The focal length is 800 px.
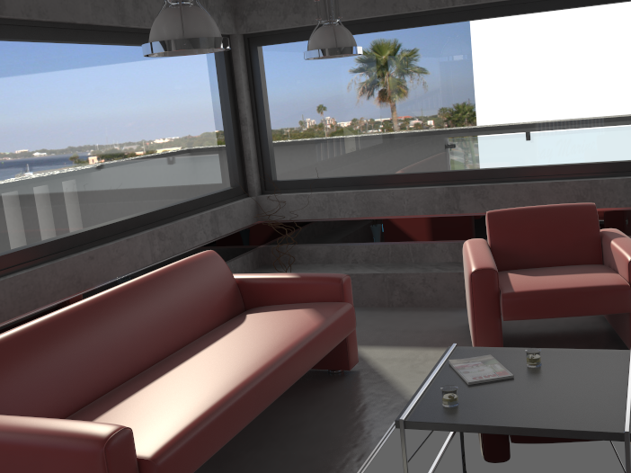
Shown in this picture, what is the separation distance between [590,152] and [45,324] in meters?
4.52

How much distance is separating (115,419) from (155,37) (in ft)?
5.56

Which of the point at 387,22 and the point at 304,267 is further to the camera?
the point at 304,267

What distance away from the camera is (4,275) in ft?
15.8

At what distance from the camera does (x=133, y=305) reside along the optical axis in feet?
14.7

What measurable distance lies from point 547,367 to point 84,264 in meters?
3.08

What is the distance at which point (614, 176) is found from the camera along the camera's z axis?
20.9 feet

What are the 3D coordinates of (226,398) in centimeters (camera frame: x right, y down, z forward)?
(-41, 74, 368)

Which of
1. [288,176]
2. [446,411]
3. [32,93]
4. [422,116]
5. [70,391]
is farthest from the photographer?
[288,176]

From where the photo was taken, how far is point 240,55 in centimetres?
735

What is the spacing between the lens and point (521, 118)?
664 centimetres

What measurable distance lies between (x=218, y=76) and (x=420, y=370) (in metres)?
3.49

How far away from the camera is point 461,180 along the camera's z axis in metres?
6.89

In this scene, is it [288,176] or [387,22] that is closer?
[387,22]

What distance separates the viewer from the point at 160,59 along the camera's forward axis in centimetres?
646

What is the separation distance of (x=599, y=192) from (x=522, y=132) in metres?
0.83

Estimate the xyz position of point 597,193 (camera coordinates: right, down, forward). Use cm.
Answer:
(229, -35, 634)

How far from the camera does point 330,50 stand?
5.08 m

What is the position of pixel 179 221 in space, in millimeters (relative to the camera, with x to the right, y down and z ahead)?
(-1071, -117, 6379)

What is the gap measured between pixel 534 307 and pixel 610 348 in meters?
0.74

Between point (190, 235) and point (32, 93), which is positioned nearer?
point (32, 93)

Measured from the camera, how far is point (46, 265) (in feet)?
16.5

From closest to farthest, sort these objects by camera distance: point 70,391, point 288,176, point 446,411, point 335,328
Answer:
1. point 446,411
2. point 70,391
3. point 335,328
4. point 288,176
